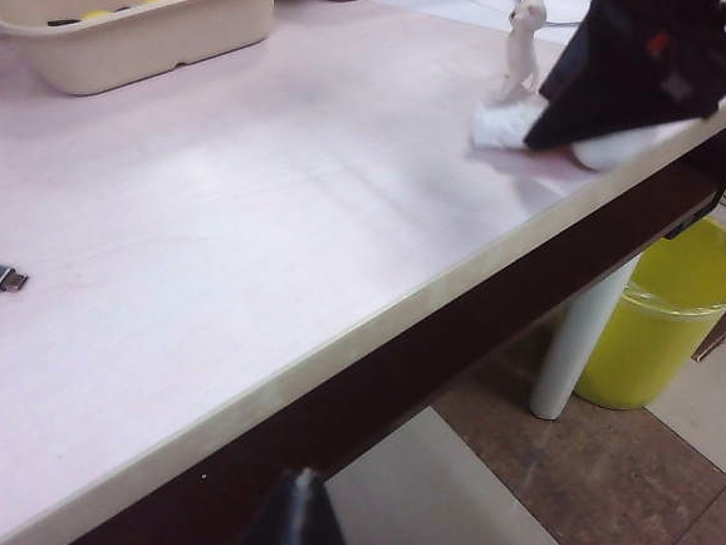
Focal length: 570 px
The extra depth of pixel (x=692, y=348) over pixel (x=420, y=52) is 52.6 centimeters.
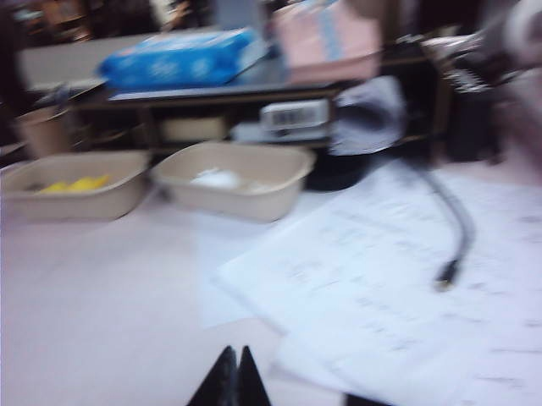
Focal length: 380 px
The extra depth of pixel (x=210, y=225) over pixel (x=168, y=341) is 13.5 centimeters.
